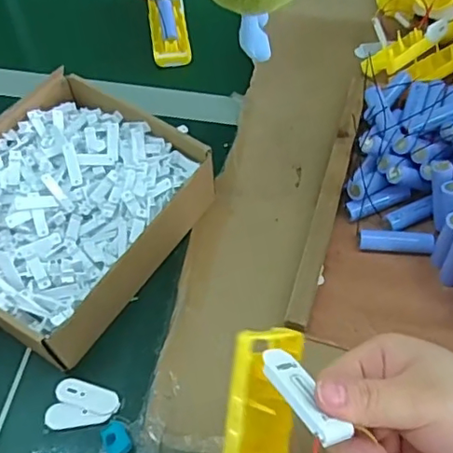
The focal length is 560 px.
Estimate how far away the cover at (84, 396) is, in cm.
42.8
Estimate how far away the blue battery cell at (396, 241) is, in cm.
50.2
